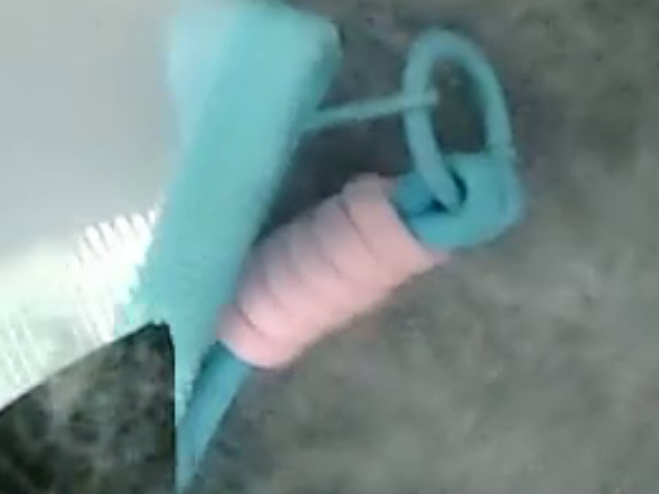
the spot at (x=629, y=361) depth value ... 15.8 cm
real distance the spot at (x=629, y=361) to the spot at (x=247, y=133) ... 6.0 cm
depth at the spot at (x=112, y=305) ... 16.7 cm
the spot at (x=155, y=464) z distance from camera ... 11.6 cm
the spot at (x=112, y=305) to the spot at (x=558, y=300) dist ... 6.4 cm
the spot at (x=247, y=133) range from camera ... 15.0 cm
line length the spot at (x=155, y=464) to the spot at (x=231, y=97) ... 5.4 cm
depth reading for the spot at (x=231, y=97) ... 15.0 cm
